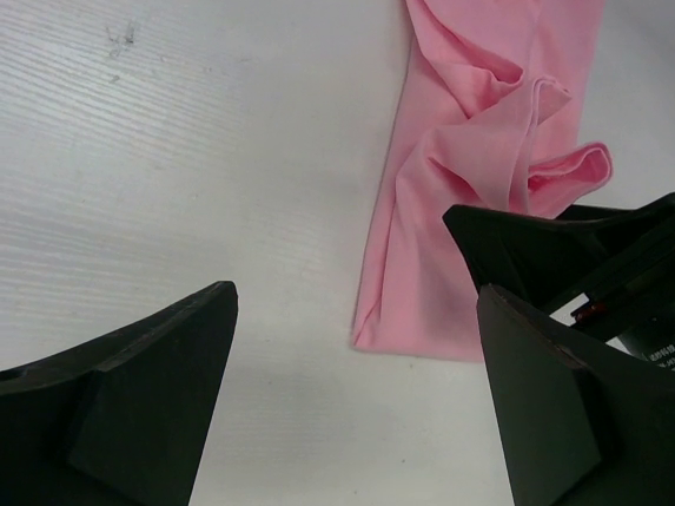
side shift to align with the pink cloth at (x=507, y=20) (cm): 10.1 right
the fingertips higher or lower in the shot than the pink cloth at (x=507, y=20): lower
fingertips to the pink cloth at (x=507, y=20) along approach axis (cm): 25.0
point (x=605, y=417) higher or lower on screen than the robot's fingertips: lower
